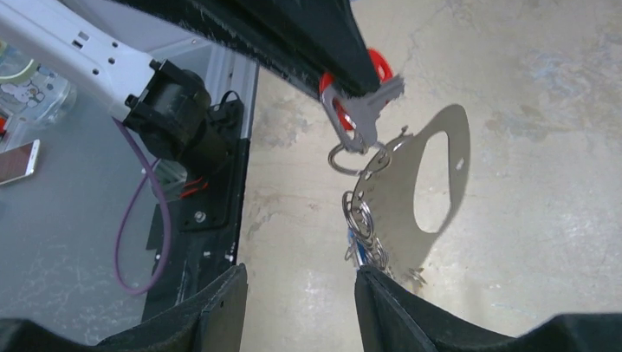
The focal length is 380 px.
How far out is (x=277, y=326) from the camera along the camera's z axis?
0.370m

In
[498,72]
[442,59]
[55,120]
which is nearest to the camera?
[498,72]

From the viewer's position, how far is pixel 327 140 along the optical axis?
0.470 m

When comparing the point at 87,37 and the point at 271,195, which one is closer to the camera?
the point at 87,37

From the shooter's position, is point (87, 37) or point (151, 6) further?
point (87, 37)

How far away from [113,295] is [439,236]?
390mm

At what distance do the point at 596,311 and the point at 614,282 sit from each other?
2.9cm

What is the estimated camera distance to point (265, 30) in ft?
0.385

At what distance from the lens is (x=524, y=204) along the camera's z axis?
1.139 ft

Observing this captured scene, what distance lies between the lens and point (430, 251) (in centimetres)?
35.5

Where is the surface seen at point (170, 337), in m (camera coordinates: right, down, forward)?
(-0.026, 0.030, 0.069)

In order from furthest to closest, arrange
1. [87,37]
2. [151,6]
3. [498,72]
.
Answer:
[498,72] → [87,37] → [151,6]

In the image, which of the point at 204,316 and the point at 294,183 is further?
the point at 294,183

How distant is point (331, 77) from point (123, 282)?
0.445m

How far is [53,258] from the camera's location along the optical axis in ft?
1.727

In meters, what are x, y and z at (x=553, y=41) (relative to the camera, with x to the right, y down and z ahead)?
(0.272, -0.151, 0.427)

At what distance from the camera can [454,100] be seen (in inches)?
17.07

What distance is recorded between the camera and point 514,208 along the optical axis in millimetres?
349

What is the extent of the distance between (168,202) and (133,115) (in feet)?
0.508

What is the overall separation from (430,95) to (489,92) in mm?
64

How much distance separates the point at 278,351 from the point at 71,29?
36.3cm

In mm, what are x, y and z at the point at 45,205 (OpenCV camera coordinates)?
(-428, 48, 595)

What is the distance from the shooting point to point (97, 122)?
0.662 meters
